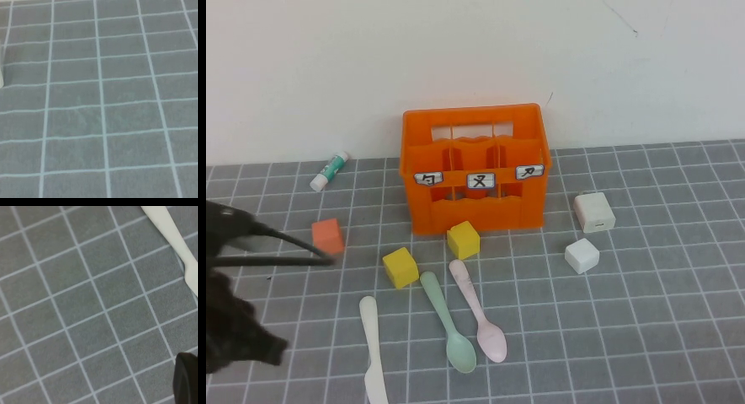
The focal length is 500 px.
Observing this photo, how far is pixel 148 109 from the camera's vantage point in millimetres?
449

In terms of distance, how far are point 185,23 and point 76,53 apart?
13.2 centimetres

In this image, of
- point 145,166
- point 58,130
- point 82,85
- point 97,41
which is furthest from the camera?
point 97,41

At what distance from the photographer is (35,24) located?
1.943 ft

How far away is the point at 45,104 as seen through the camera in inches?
18.20

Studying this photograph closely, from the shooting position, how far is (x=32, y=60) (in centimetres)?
52.8

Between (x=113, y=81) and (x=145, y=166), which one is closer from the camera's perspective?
(x=145, y=166)

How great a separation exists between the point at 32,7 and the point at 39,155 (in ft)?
0.902

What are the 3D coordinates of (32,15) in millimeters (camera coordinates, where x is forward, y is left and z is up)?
(610, 80, 100)

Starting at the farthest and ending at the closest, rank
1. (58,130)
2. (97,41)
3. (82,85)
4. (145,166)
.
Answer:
(97,41), (82,85), (58,130), (145,166)

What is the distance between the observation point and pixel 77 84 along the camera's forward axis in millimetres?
487

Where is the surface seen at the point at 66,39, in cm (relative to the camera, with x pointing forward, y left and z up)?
(56.1, 3.5, 6.6)

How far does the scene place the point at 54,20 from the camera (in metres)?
0.598

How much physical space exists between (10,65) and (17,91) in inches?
1.99

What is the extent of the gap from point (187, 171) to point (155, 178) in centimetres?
2.6

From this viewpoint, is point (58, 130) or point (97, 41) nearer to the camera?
point (58, 130)

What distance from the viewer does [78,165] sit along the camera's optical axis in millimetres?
392

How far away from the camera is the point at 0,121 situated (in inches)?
17.46

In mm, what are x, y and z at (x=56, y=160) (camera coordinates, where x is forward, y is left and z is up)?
(398, 33, -49)

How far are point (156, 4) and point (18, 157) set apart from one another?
299 mm

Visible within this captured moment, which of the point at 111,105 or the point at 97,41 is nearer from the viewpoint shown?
the point at 111,105

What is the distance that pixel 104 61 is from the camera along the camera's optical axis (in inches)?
20.49

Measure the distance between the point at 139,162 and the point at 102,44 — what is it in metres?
0.193
